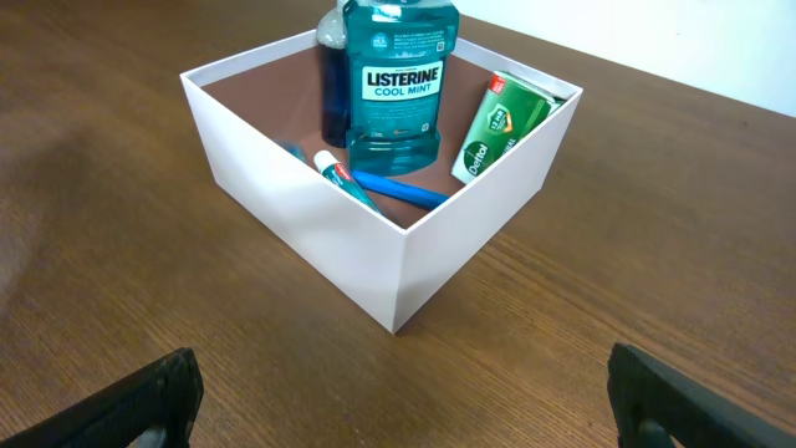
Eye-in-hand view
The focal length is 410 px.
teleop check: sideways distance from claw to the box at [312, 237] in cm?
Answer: 5.1 to the left
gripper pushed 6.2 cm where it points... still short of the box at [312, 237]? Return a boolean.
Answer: True
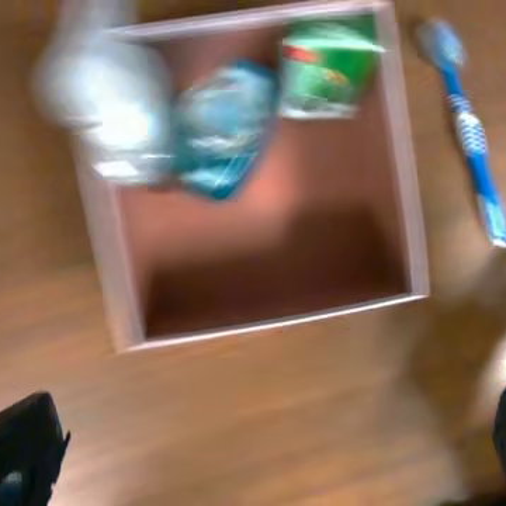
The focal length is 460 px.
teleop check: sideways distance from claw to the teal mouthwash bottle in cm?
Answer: 2.9 to the left
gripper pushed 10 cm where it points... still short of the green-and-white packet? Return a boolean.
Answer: True
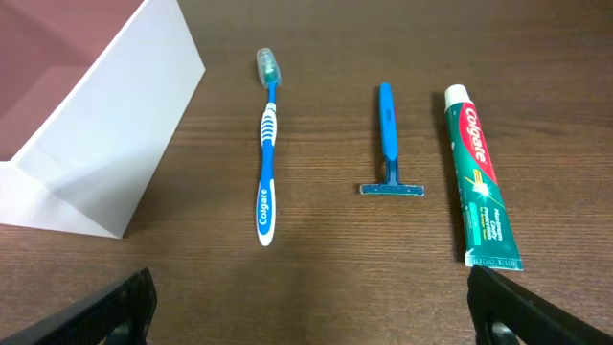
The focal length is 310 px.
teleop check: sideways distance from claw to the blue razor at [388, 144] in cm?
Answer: 6.1 to the right
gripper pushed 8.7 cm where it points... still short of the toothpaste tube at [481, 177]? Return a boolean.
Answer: True
